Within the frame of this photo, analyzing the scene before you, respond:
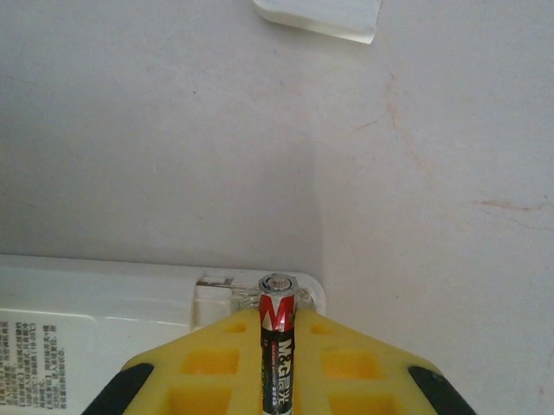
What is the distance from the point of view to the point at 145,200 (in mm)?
106

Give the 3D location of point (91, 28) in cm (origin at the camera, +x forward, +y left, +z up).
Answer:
(10.4, 5.7, 5.5)

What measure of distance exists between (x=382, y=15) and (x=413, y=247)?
68mm

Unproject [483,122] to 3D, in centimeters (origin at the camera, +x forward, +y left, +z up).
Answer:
(9.7, -6.0, 2.4)

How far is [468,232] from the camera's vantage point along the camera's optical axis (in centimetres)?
9.9

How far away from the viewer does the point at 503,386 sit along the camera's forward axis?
0.334 feet

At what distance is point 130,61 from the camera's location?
0.103 m

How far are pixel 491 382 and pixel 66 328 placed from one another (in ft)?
0.411

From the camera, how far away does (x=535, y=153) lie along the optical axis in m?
0.096

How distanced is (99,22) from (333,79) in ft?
0.241

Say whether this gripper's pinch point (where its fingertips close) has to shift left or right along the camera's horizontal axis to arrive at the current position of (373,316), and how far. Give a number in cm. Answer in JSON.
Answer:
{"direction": "right", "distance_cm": 2.9}

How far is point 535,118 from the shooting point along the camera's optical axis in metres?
0.095

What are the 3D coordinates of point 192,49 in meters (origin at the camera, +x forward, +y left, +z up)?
(0.102, 0.025, 0.047)

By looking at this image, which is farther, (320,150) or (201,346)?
(320,150)

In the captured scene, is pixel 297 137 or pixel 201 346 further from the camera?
pixel 297 137

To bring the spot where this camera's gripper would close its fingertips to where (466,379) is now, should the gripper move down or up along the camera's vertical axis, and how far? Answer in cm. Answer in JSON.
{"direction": "down", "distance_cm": 1.9}

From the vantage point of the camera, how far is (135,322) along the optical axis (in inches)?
3.60

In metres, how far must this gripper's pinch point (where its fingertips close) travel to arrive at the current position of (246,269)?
0.021

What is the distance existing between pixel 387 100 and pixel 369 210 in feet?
0.106

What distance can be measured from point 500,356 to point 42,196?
0.496 ft

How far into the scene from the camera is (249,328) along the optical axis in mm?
80

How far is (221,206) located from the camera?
105mm

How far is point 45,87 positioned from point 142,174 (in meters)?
0.042

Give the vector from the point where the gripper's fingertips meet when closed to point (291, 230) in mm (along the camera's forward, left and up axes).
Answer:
(9, -3, 27)
